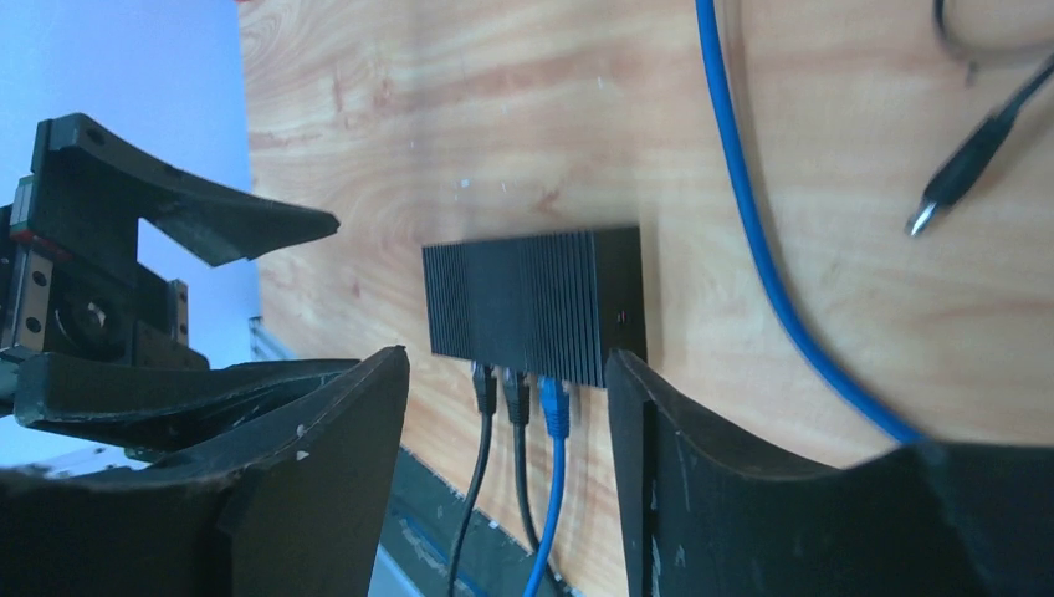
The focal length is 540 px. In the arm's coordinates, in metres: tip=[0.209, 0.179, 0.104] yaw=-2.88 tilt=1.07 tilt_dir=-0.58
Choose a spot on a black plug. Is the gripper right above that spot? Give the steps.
Black plug: at (485, 382)
Going straight down, the gripper lands at: (698, 315)
Offset right in the image ≈ -0.121 m
Offset up in the image ≈ -0.055 m
Image right, in the arm's axes = (cos(yaw), sin(yaw)) = (cos(-2.88), sin(-2.88)) = (-0.966, -0.259)
Image up, in the arm's axes = (-sin(yaw), cos(yaw)) = (0.259, -0.966)
Move = offset right × image right + offset up × image up = -0.121 × (-0.966, -0.259) + (-0.055) × (0.259, -0.966) = (0.103, 0.084) m
Goal = tip + move = (0.209, 0.179) + (0.103, 0.084) = (0.312, 0.263) m
Length of the move = √(0.103² + 0.084²) = 0.133 m
Lined up (within 0.02 m)? 0.133 ≥ 0.02, so no
